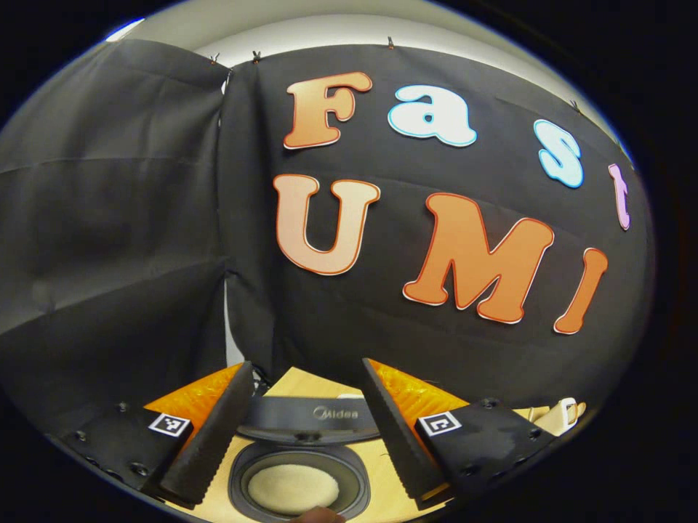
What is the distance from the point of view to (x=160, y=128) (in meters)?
0.411

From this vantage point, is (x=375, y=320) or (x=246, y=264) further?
(x=246, y=264)

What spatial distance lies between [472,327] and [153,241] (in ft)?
3.061

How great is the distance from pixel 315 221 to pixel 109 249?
0.584 meters

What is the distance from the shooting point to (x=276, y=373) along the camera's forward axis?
0.895 m

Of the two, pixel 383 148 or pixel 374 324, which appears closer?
pixel 383 148

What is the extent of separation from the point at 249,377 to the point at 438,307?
1.782 feet

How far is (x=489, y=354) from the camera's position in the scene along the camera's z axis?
0.545 metres

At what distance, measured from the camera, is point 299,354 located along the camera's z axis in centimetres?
77.1

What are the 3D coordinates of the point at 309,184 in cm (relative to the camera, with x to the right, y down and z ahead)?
(-10.8, -25.3, 63.2)

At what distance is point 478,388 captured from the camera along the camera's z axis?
56.4 cm

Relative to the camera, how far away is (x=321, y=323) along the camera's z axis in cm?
70.0

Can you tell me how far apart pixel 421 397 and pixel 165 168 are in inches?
31.46

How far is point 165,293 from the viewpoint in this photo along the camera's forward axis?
526 mm

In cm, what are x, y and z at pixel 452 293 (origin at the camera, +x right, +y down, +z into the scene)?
(27.3, 9.0, 55.8)

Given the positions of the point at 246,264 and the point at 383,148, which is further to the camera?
the point at 246,264

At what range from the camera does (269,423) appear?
0.140 m

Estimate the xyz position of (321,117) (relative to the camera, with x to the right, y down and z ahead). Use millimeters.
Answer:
(-61, -499, 577)

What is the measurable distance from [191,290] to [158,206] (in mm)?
334

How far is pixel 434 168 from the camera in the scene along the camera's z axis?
0.521 meters

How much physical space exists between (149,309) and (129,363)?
22.0 cm
